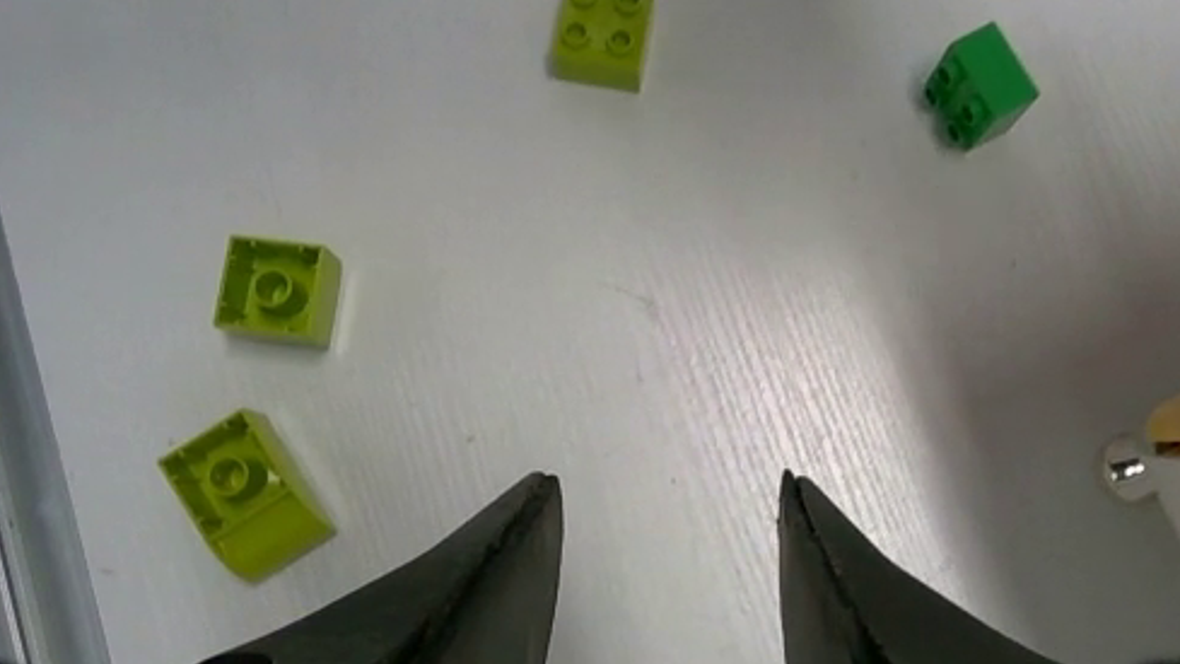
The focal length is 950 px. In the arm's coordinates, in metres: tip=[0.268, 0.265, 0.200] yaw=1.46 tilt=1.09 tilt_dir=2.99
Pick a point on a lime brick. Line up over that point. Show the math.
Lime brick: at (281, 288)
Where the gripper would land: (644, 544)
Error right in the image ≈ -0.126 m
Error up in the image ≈ 0.083 m
Image right, in the arm's axes = (cos(yaw), sin(yaw)) = (cos(1.46), sin(1.46)) = (0.111, 0.994)
Image up, in the arm's axes = (-sin(yaw), cos(yaw)) = (-0.994, 0.111)
Move = error right × image right + error up × image up = -0.126 × (0.111, 0.994) + 0.083 × (-0.994, 0.111) = (-0.096, -0.116) m
Target = tip + move = (0.268, 0.265) + (-0.096, -0.116) = (0.172, 0.149) m
Distance to move = √((-0.096)² + (-0.116)²) = 0.151 m
Lined up to begin with (within 0.02 m)? 0.151 ≥ 0.02, so no
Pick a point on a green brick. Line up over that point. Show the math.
Green brick: at (237, 481)
Where the gripper would land: (644, 544)
Error right in the image ≈ -0.134 m
Error up in the image ≈ 0.016 m
Image right, in the arm's axes = (cos(yaw), sin(yaw)) = (cos(1.46), sin(1.46)) = (0.111, 0.994)
Image up, in the arm's axes = (-sin(yaw), cos(yaw)) = (-0.994, 0.111)
Move = error right × image right + error up × image up = -0.134 × (0.111, 0.994) + 0.016 × (-0.994, 0.111) = (-0.031, -0.131) m
Target = tip + move = (0.268, 0.265) + (-0.031, -0.131) = (0.237, 0.134) m
Distance to move = √((-0.031)² + (-0.131)²) = 0.135 m
Lined up to begin with (within 0.02 m)? 0.135 ≥ 0.02, so no
